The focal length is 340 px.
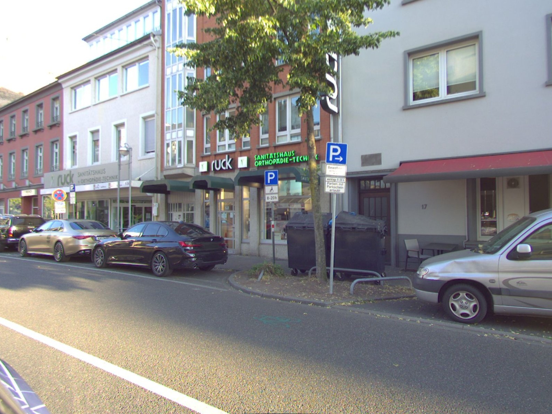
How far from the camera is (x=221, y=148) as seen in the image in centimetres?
1429

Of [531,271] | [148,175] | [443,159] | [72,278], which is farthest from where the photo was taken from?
[148,175]

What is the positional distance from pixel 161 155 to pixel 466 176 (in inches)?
510

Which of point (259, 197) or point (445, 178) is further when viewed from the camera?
point (259, 197)

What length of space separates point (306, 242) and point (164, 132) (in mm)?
10360

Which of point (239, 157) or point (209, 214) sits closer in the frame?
point (239, 157)

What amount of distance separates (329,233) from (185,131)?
9114 millimetres

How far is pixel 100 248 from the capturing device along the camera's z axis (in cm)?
1051

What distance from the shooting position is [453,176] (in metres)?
7.48

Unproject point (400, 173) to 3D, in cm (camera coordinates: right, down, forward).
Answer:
(313, -82, 856)

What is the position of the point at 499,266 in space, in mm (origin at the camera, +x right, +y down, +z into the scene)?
(3064, 799, 4667)

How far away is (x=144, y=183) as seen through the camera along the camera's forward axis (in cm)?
1461

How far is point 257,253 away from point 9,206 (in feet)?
79.4

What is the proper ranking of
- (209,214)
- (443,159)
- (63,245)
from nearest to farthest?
1. (443,159)
2. (63,245)
3. (209,214)

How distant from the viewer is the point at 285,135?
1244cm

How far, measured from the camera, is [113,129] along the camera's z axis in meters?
18.7

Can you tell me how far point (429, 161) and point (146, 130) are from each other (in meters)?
13.5

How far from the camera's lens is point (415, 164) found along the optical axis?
9.30m

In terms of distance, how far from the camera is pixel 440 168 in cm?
824

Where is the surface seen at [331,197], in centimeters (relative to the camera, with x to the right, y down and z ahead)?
(183, -29, 1119)

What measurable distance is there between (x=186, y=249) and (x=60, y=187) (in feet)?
47.5

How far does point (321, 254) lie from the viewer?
762 cm

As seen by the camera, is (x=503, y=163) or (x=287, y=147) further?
(x=287, y=147)
